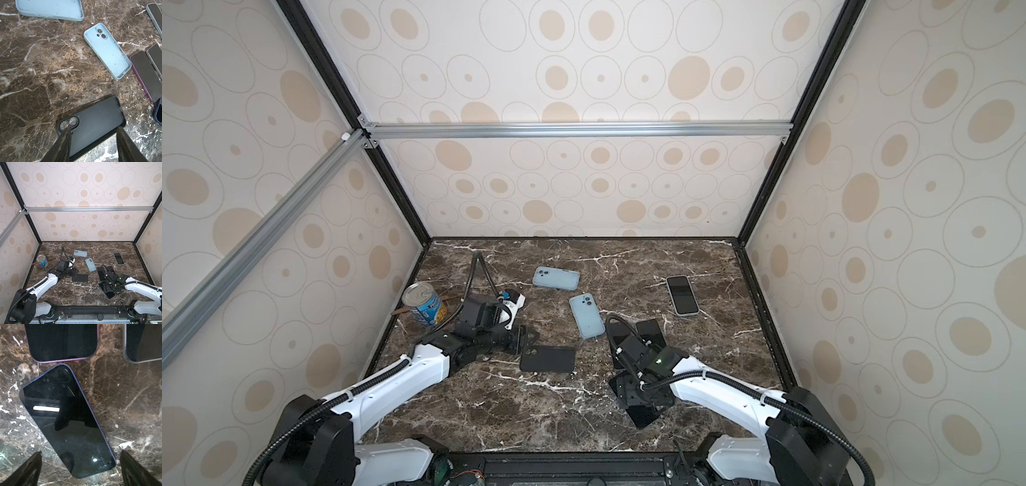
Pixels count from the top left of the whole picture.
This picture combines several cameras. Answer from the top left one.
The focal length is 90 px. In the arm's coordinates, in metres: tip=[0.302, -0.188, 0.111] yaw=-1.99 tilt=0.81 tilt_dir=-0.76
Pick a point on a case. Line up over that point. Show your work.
Case: at (97, 126)
Going straight down, the gripper lands at: (75, 121)
Gap right in the image ≈ 0.048 m
Gap up in the image ≈ -0.010 m
Image right, in the arm's axes = (cos(yaw), sin(yaw)) = (cos(-1.99), sin(-1.99)) = (-0.407, -0.913)
Image up, in the arm's axes = (-sin(yaw), cos(yaw)) = (0.913, -0.407)
Move = gap right × image right + gap up × image up = 0.048 × (-0.407, -0.913) + (-0.010) × (0.913, -0.407) = (-0.029, -0.040) m
Target = tip + move = (0.302, -0.188) + (-0.029, -0.040) = (0.273, -0.228) m
Length of the move = √((-0.029)² + (-0.040)²) = 0.049 m
Lined up before moving (within 0.02 m)? 0.049 ≥ 0.02, so no
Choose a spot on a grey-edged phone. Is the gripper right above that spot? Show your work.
Grey-edged phone: at (161, 66)
Going straight down, the gripper lands at: (75, 121)
Gap right in the image ≈ 0.285 m
Gap up in the image ≈ 0.157 m
Image right, in the arm's axes = (cos(yaw), sin(yaw)) = (cos(-1.99), sin(-1.99)) = (-0.407, -0.913)
Image up, in the arm's axes = (-sin(yaw), cos(yaw)) = (0.913, -0.407)
Move = gap right × image right + gap up × image up = 0.285 × (-0.407, -0.913) + 0.157 × (0.913, -0.407) = (0.027, -0.324) m
Target = tip + move = (0.302, -0.188) + (0.027, -0.324) = (0.329, -0.512) m
Length of the move = √(0.027² + (-0.324)²) = 0.325 m
Lined up (within 0.02 m)? 0.325 ≥ 0.02, so no
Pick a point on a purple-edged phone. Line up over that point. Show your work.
Purple-edged phone: at (146, 75)
Going straight down, the gripper lands at: (75, 121)
Gap right in the image ≈ 0.206 m
Gap up in the image ≈ 0.115 m
Image right, in the arm's axes = (cos(yaw), sin(yaw)) = (cos(-1.99), sin(-1.99)) = (-0.407, -0.913)
Image up, in the arm's axes = (-sin(yaw), cos(yaw)) = (0.913, -0.407)
Move = gap right × image right + gap up × image up = 0.206 × (-0.407, -0.913) + 0.115 × (0.913, -0.407) = (0.021, -0.235) m
Target = tip + move = (0.302, -0.188) + (0.021, -0.235) = (0.323, -0.423) m
Length of the move = √(0.021² + (-0.235)²) = 0.236 m
Lined up before moving (within 0.02 m)? 0.236 ≥ 0.02, so no
